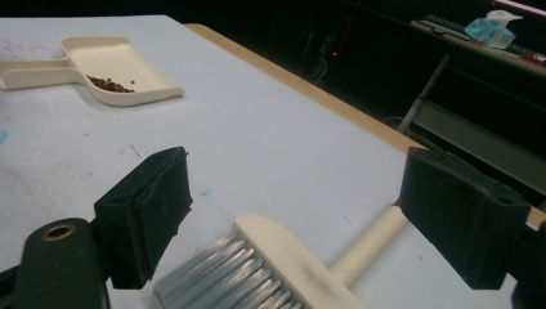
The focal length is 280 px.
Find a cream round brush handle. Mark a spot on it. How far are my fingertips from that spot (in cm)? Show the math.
Where the fingertips would meet: pixel (294, 170), depth ≈ 11.2 cm
Cream round brush handle: pixel (353, 262), depth ≈ 21.9 cm
Forward = object depth − fingertip depth = 21.9 − 11.2 = 10.7 cm
Right of the fingertips ≈ 5.5 cm
Down from the fingertips ≈ 7.8 cm
Straight-line distance = √(forward² + right² + down²) = √(10.7² + 5.5² + 7.8²) = 14.3 cm
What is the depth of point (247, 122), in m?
0.366
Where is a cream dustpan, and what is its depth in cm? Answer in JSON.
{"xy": [103, 57], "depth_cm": 41.1}
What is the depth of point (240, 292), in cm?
17.9
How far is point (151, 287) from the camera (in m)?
0.187
